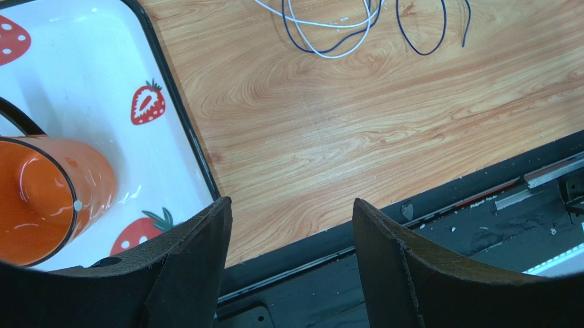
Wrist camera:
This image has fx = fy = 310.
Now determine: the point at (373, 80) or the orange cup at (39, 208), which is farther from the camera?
The point at (373, 80)
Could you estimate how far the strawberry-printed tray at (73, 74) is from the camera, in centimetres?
27.1 cm
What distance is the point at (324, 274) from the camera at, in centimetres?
34.5 cm
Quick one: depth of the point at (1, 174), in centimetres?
24.3 cm
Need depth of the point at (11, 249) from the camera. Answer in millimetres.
218 mm
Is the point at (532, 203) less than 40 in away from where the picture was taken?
Yes
